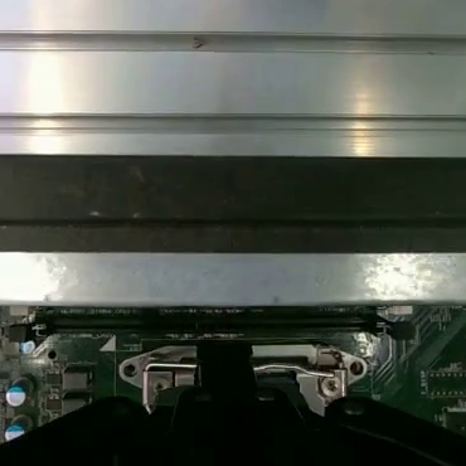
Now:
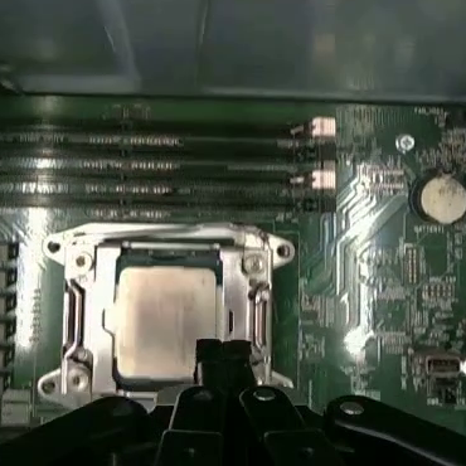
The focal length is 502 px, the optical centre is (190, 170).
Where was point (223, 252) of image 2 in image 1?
[298, 375]
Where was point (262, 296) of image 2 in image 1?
hidden
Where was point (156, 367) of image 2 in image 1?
out of view
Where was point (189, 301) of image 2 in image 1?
hidden
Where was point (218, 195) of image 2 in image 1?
[291, 315]
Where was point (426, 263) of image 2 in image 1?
out of view
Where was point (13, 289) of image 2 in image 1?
hidden
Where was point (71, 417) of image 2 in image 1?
on the gripper
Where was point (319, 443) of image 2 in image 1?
on the gripper
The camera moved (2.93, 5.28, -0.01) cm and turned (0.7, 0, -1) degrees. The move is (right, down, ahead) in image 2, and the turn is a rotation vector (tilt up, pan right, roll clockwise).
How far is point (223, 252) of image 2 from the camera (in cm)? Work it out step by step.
Same point in image 1: (298, 375)
Lens distortion: small
With the camera's turn undone = (298, 375) rotated by (-0.7, 0, 1) degrees = (295, 384)
Shift in y = 384 - 252 = 132 px
Pixels from centre = 384 - 170 = 214 px
Depth = (focal length * move down - pixels from centre * move ahead) / shift = (502 * 5.28 - 214 * (-0.01)) / 132 = (2650.56 - (-2.14)) / 132 = 2652.7 / 132 = 20.1 cm
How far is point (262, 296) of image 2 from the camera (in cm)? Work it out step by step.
Same point in image 1: hidden, so can't triangulate
Estimated depth ≈ 19.9 cm
